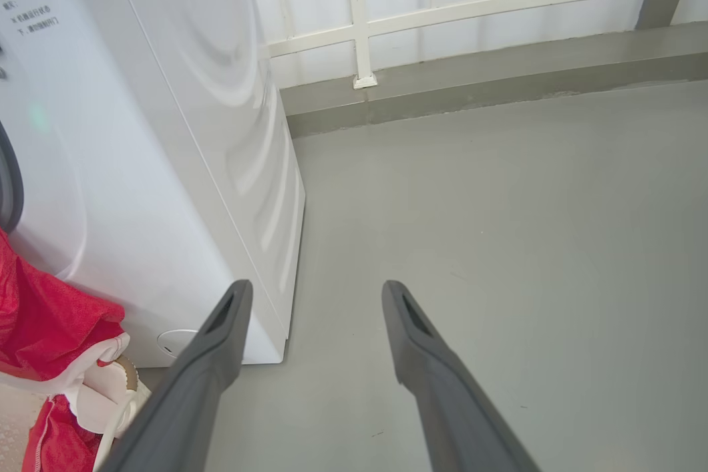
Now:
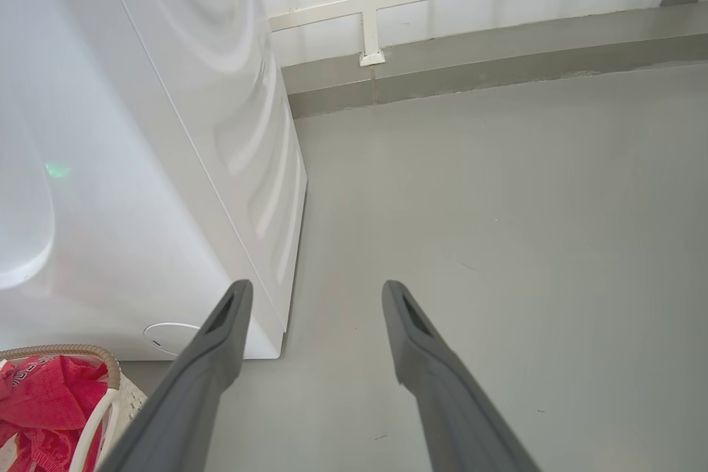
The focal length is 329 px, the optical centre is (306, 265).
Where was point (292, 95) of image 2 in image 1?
[290, 117]
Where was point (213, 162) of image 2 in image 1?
[225, 184]
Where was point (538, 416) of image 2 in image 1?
[521, 411]
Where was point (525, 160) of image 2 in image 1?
[509, 176]
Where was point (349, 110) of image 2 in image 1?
[345, 130]
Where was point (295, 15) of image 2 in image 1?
[293, 42]
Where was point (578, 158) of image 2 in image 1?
[558, 173]
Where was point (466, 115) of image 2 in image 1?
[454, 134]
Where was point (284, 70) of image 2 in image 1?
[283, 93]
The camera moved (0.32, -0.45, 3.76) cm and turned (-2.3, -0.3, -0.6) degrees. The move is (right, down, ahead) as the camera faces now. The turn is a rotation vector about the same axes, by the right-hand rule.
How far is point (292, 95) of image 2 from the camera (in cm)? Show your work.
In image 1: (290, 117)
Lens distortion: small
Without the rotation = (290, 117) rotated by (2.3, 0.3, 0.6) degrees = (293, 101)
Parallax in y = 101 − 95 = 6 px, too small to triangulate
Estimated depth ≈ 90.7 cm
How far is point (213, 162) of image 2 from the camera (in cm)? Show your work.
In image 1: (225, 184)
Lens distortion: small
Without the rotation = (225, 184) rotated by (2.3, 0.3, 0.6) degrees = (227, 169)
Parallax in x = 227 − 213 = 14 px
Pixels from centre = 227 − 306 = -79 px
Depth = (focal length × move right − pixels from centre × move ahead) ÷ parallax = (329 × 0.32 − (-79) × 3.76) ÷ 14 = (105.28 − (-297.04)) ÷ 14 = 402.32 ÷ 14 = 28.7 cm
